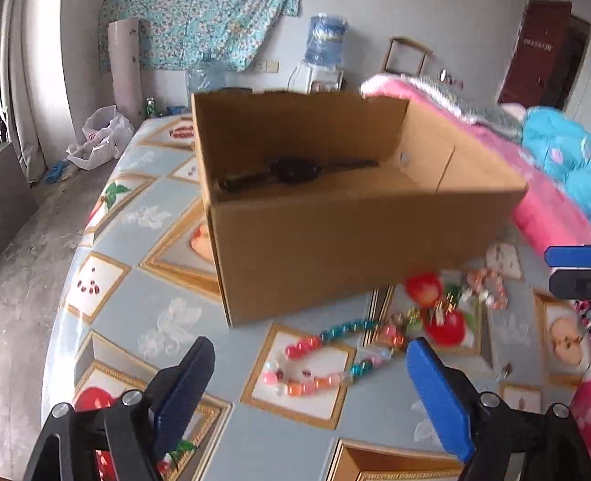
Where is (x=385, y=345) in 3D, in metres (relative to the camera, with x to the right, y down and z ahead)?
(0.073, 0.083, 0.206)

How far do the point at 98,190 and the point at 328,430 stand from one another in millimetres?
1364

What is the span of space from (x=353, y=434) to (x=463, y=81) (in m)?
3.007

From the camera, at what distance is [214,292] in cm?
22.8

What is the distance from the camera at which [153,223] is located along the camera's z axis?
27.8cm

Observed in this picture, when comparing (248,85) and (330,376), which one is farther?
(248,85)

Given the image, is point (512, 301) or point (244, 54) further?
point (244, 54)

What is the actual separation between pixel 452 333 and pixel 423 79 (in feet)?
2.992

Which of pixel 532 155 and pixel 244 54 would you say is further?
pixel 244 54

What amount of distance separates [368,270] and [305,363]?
8.6 centimetres

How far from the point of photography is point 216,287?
23.1 centimetres

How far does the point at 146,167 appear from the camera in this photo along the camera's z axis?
359mm

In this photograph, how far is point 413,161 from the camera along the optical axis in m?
0.372

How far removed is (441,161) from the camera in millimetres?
323

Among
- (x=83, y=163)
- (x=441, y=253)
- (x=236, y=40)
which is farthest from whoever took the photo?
(x=236, y=40)

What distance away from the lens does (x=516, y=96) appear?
1.885 m

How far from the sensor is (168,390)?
2.74 inches

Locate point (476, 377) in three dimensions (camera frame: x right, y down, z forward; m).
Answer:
(0.158, 0.115, 0.185)

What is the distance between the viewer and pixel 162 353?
18.2 centimetres

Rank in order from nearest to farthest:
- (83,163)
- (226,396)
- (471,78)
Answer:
(226,396), (83,163), (471,78)

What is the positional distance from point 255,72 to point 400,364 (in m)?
2.065

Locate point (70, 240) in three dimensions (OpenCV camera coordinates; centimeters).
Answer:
(-89.0, -3.0, 84.5)

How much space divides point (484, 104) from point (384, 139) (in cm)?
77.3
